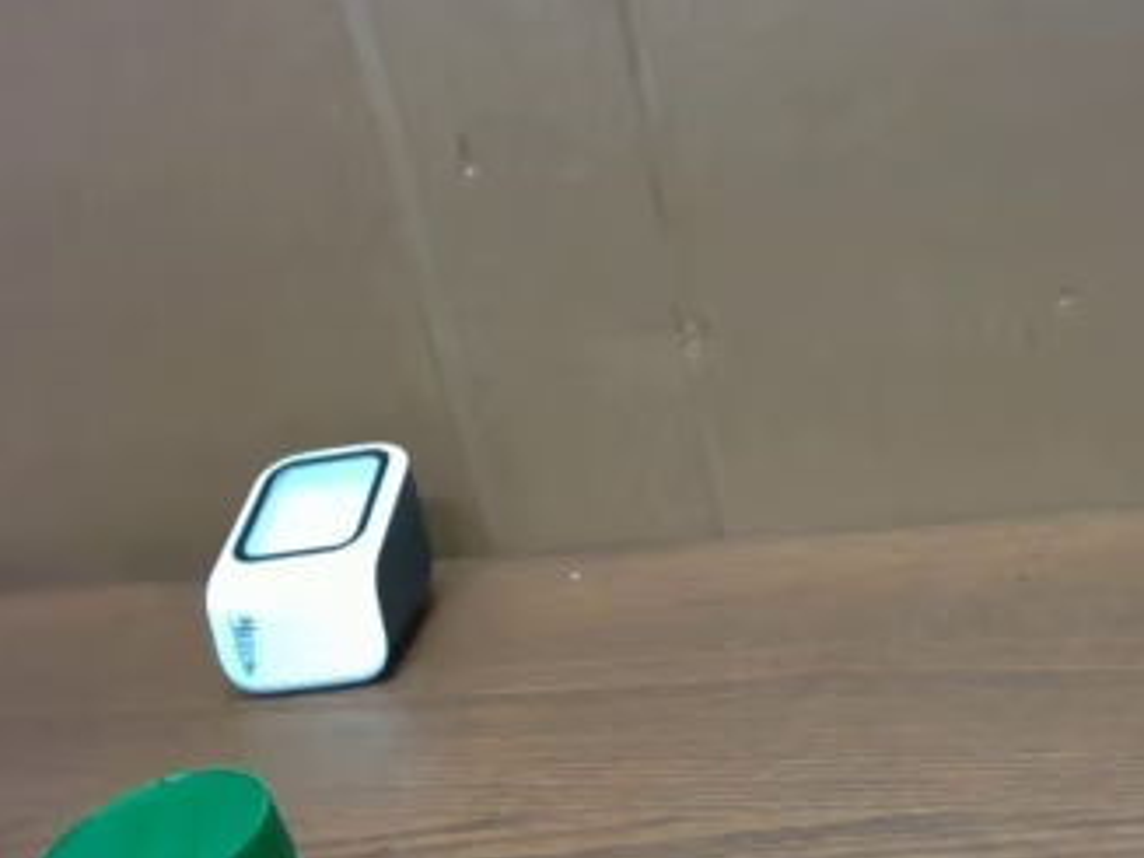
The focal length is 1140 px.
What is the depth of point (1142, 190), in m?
0.532
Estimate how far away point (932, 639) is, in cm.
51.4
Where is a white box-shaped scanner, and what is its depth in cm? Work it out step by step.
Pixel: (316, 593)
Edges: (211, 580), (427, 556)
Size in pixels = sqrt((427 - 211)**2 + (580 - 556)**2) = 217 px
Actual size ~ 10.8 cm
Distance from the camera = focal length * actual size / size in pixels = 1140 * 10.8 / 217 = 56.7 cm
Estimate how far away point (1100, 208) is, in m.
0.539
